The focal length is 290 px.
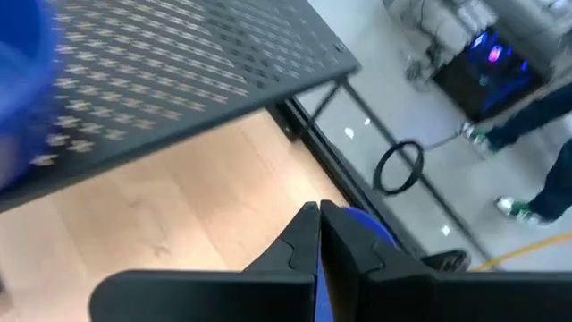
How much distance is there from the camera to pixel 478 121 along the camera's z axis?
1.98m

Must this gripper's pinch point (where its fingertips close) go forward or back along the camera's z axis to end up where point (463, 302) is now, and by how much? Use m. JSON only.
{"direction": "back", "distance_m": 0.076}

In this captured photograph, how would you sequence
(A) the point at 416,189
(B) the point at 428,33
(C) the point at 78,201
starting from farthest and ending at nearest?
(B) the point at 428,33 → (A) the point at 416,189 → (C) the point at 78,201

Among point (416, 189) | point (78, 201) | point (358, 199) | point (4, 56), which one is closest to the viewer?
point (4, 56)

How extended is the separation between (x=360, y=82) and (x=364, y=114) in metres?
0.24

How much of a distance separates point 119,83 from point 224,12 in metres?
0.11

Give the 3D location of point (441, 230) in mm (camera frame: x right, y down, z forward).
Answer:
(787, 347, 1483)

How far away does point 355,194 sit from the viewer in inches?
13.94

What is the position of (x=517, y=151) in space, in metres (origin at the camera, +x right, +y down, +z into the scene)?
(1.676, -0.083, 2.099)

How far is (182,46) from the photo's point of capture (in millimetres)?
202

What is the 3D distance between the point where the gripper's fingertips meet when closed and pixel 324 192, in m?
0.25

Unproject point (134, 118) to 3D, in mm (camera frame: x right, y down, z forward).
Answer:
(-87, -25, 163)

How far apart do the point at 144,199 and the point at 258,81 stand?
16.4 centimetres

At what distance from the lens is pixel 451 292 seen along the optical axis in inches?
1.31

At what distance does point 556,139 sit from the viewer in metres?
2.26

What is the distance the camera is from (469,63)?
192.2cm

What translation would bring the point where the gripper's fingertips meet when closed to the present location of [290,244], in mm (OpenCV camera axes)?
(-10, 1, -40)

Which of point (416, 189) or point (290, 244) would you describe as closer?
point (290, 244)

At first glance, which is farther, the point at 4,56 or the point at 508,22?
the point at 508,22

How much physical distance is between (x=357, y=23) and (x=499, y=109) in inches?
43.77

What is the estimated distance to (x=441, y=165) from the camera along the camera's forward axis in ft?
5.60

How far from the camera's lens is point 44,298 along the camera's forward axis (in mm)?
218

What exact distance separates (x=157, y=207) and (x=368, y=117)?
1532 millimetres

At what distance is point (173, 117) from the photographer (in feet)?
0.56

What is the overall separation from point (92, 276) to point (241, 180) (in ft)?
0.52

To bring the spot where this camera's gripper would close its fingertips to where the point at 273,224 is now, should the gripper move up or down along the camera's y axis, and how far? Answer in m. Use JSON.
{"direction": "down", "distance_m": 0.048}

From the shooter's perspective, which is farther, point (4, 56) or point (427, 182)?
point (427, 182)
